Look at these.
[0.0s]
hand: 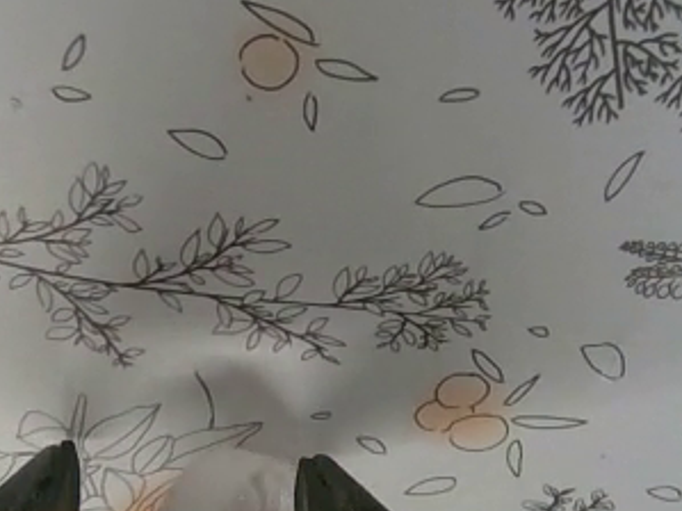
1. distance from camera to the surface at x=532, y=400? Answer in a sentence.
The depth of the surface at x=532, y=400 is 149 mm.
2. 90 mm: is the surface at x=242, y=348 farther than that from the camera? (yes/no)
yes
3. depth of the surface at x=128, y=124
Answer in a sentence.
In this image, the depth of the surface at x=128, y=124 is roughly 119 mm.
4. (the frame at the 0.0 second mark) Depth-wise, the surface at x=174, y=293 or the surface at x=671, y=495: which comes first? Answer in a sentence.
Comparing the surface at x=174, y=293 with the surface at x=671, y=495, the nearer to the camera is the surface at x=174, y=293.
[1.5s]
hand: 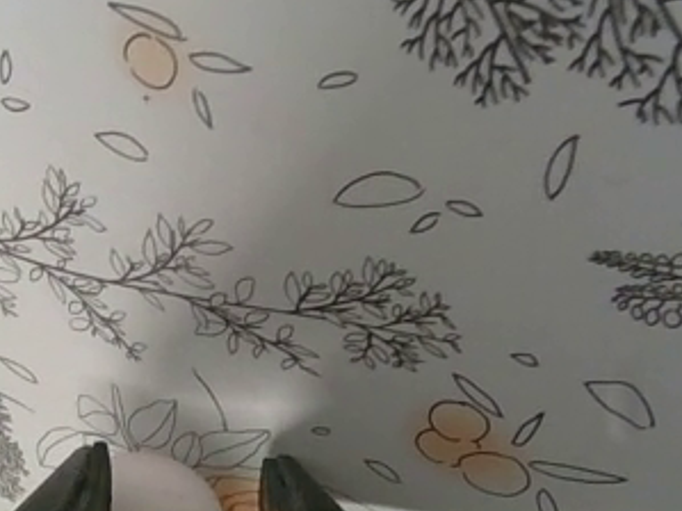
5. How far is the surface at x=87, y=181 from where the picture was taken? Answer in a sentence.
Along the camera's viewing axis, the surface at x=87, y=181 is 127 mm out.
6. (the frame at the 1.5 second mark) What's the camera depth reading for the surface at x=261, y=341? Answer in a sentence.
From where the picture was taken, the surface at x=261, y=341 is about 131 mm away.
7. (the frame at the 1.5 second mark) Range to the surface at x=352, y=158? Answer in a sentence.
The camera's distance to the surface at x=352, y=158 comes out to 108 mm.
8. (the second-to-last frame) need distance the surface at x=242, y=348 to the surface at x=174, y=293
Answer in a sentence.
From the surface at x=242, y=348 to the surface at x=174, y=293 it is 15 mm.
